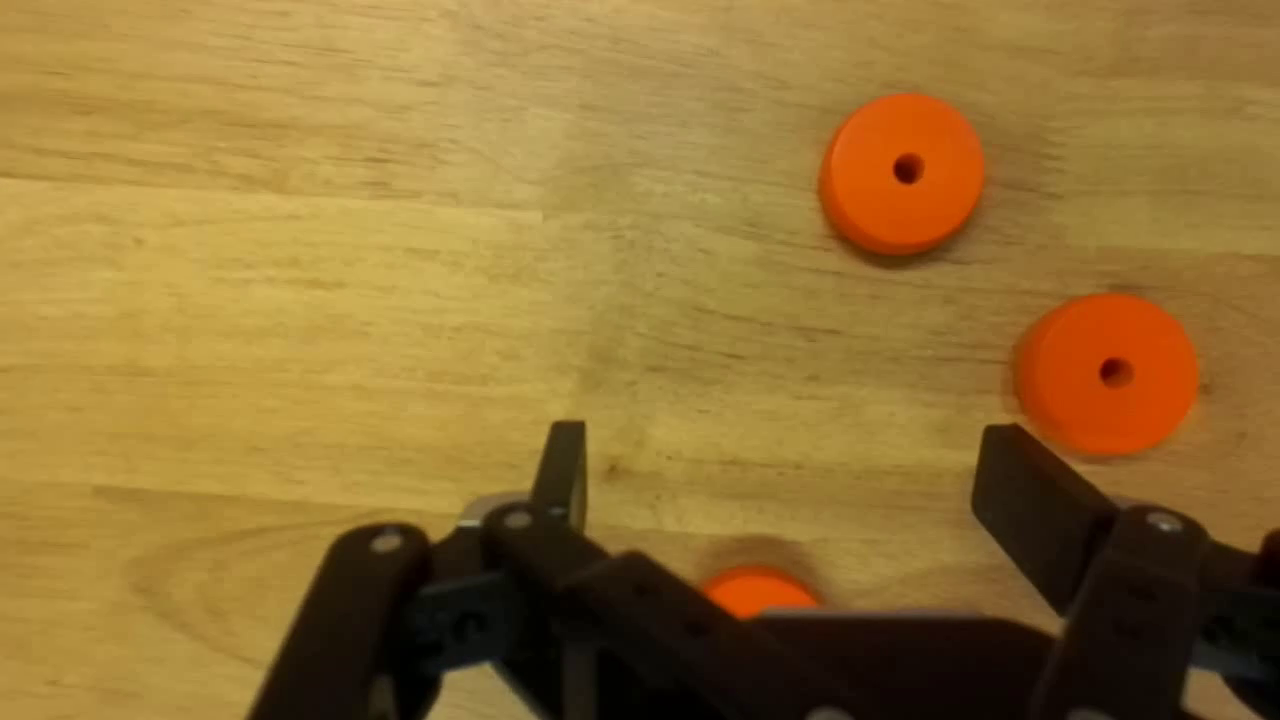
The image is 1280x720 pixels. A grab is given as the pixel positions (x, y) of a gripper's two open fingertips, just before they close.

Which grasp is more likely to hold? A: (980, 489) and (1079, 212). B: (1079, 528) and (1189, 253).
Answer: B

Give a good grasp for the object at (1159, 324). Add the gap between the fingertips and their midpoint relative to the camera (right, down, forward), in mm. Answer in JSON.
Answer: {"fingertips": [[1092, 248], [1098, 497]], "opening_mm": 59, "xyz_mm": [106, 2, 172]}

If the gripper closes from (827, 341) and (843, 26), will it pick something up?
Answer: No

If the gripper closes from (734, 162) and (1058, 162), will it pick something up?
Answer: Yes

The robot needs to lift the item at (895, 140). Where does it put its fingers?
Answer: [[811, 91], [980, 274]]

